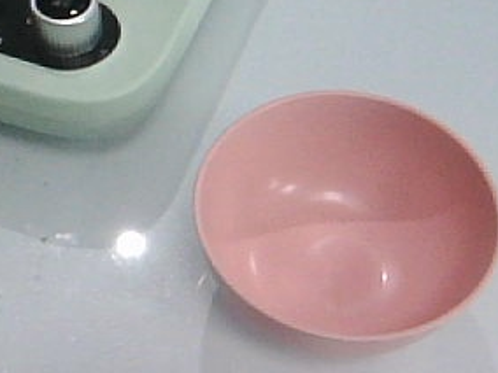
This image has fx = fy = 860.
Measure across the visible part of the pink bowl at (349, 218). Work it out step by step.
Physical size ≈ 13.1 cm
Edge pixels: (201, 168), (491, 264)
Size in the image = sqrt((491 - 201)^2 + (264 - 168)^2) = 305 px
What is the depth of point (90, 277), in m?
0.428
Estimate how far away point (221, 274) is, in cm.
36.1
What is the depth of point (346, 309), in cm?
40.6
